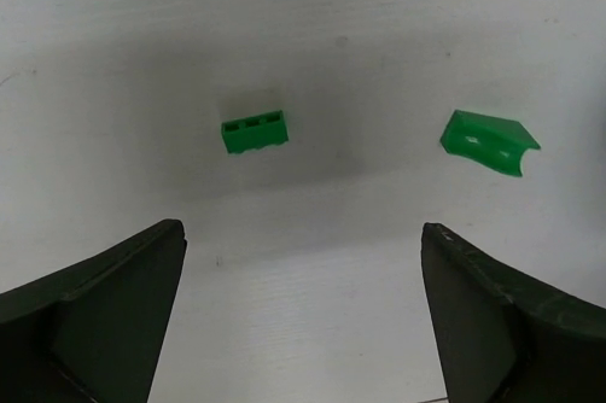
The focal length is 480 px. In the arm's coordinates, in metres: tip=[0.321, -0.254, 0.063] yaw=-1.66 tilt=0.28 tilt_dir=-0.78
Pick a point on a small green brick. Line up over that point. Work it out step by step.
Small green brick: pixel (260, 132)
Where the gripper would land: (281, 142)
Gap right in the picture ≈ -0.009 m
Gap up in the picture ≈ 0.010 m
Picture right, in the arm's axes = (cos(yaw), sin(yaw)) = (cos(-1.66), sin(-1.66)) = (-0.089, -0.996)
Picture up, in the arm's axes = (-sin(yaw), cos(yaw)) = (0.996, -0.089)
Move = gap right × picture right + gap up × picture up = -0.009 × (-0.089, -0.996) + 0.010 × (0.996, -0.089) = (0.011, 0.008) m
Goal = tip + move = (0.321, -0.254) + (0.011, 0.008) = (0.332, -0.246) m
Length of the move = √(0.011² + 0.008²) = 0.014 m
Lined up before the move (within 0.02 m)? 0.014 < 0.02, so yes
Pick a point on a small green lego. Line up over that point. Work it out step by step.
Small green lego: pixel (496, 141)
Where the gripper would land: (281, 142)
Gap right in the picture ≈ 0.085 m
Gap up in the picture ≈ -0.001 m
Picture right, in the arm's axes = (cos(yaw), sin(yaw)) = (cos(-1.66), sin(-1.66)) = (-0.089, -0.996)
Picture up, in the arm's axes = (-sin(yaw), cos(yaw)) = (0.996, -0.089)
Move = gap right × picture right + gap up × picture up = 0.085 × (-0.089, -0.996) + (-0.001) × (0.996, -0.089) = (-0.009, -0.085) m
Goal = tip + move = (0.321, -0.254) + (-0.009, -0.085) = (0.312, -0.339) m
Length of the move = √((-0.009)² + (-0.085)²) = 0.085 m
Lined up before the move (within 0.02 m)? 0.085 ≥ 0.02, so no
